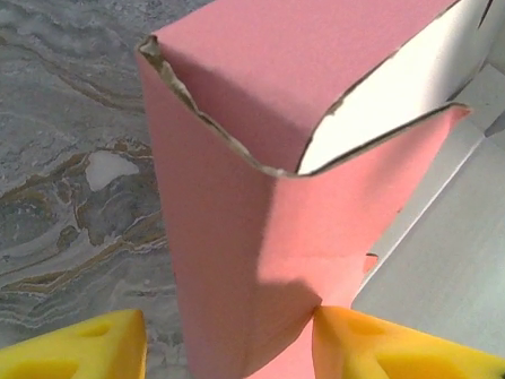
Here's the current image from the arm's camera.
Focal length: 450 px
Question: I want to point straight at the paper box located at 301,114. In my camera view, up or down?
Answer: up

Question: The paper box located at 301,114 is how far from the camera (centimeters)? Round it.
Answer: ~5 centimetres

